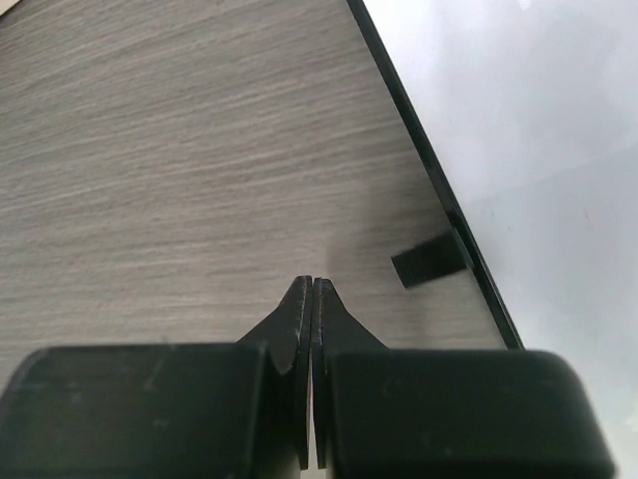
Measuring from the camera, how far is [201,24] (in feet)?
0.604

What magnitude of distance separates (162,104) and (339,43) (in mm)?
92

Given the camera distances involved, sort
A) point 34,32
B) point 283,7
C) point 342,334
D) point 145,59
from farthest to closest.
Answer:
point 34,32 → point 145,59 → point 283,7 → point 342,334

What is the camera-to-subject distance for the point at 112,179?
8.40 inches

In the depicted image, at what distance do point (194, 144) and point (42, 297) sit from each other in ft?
0.470

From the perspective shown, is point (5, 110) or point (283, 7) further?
point (5, 110)

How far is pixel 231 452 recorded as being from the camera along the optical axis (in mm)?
32

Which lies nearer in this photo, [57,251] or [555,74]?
[555,74]

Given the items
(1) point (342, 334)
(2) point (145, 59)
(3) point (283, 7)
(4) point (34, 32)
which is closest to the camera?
(1) point (342, 334)

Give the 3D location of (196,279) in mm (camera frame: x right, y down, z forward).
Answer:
(-61, 20, 202)

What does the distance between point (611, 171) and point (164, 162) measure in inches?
7.39

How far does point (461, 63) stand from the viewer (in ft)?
0.487

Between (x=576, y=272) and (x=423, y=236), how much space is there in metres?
0.055

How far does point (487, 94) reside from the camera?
0.482ft

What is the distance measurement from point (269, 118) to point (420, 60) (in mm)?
67

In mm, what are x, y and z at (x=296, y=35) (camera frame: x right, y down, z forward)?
(-10, -86, 169)

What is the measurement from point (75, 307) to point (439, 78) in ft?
0.747

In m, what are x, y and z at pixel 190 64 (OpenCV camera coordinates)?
(-0.060, -0.082, 0.189)

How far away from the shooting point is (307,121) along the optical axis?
172 mm

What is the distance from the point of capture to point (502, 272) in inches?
5.89

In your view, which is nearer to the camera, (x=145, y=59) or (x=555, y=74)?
(x=555, y=74)

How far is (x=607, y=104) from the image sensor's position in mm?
134

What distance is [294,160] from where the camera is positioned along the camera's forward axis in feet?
0.579
